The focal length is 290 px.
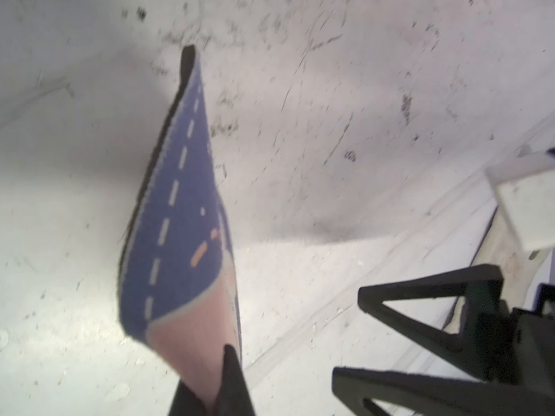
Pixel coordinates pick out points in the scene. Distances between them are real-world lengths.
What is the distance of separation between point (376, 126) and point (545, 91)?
31.1 centimetres

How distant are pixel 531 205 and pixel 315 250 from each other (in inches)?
5.99

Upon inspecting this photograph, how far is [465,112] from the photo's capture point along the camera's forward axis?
36.9 cm

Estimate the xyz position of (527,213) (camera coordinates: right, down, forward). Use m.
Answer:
(0.101, 0.002, 0.148)

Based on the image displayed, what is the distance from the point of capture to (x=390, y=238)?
0.330 metres

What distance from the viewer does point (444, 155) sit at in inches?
14.13

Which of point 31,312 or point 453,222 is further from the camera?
point 453,222

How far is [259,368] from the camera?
256 mm

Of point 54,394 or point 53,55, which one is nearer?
point 53,55

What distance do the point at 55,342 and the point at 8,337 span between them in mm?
26

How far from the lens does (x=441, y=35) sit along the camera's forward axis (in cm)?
33.2

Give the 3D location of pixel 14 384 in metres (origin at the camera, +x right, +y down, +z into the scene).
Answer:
(-0.158, 0.101, 0.154)

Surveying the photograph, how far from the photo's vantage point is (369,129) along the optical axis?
0.295 metres

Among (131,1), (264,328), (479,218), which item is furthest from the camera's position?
(479,218)

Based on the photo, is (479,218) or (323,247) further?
(479,218)

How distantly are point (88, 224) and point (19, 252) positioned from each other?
4.0cm

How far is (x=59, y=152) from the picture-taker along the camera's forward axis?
6.05 inches

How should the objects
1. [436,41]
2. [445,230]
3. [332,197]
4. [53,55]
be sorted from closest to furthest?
[53,55] < [332,197] < [436,41] < [445,230]

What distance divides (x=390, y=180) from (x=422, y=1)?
16.3 centimetres

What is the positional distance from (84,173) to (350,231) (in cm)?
23.2

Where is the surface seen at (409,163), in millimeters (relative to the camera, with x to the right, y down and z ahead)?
(128, -43, 330)

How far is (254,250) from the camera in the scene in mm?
241

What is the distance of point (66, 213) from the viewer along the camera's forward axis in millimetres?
159
